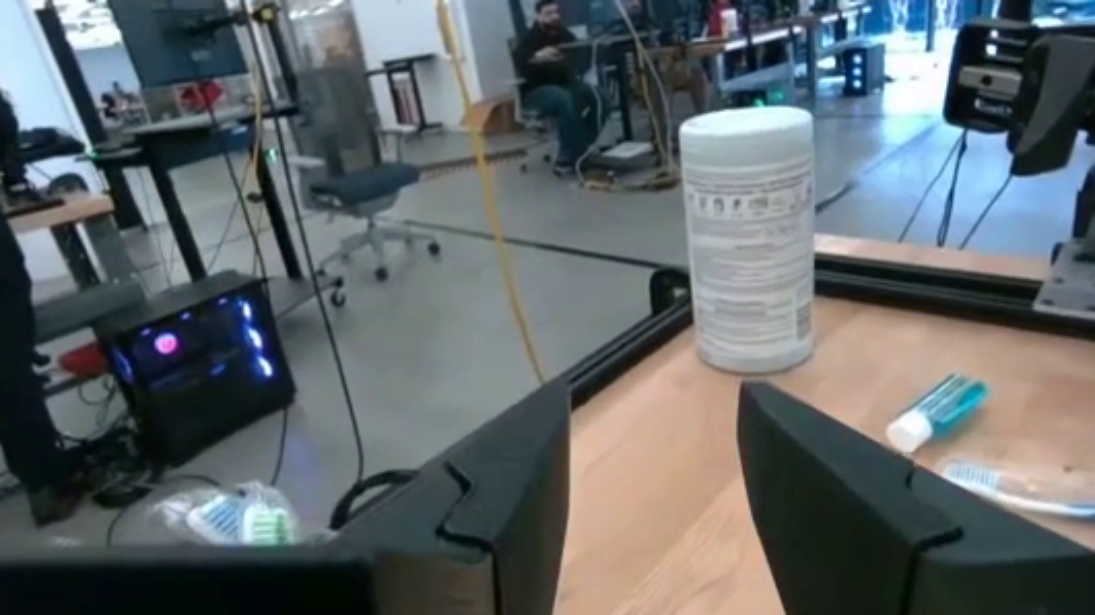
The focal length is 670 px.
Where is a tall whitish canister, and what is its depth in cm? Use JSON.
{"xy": [745, 147], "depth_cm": 50.4}
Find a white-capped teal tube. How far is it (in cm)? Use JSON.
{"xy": [943, 407], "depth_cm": 46.6}
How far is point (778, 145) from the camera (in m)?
0.504
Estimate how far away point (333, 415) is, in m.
2.273
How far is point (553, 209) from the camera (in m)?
4.262
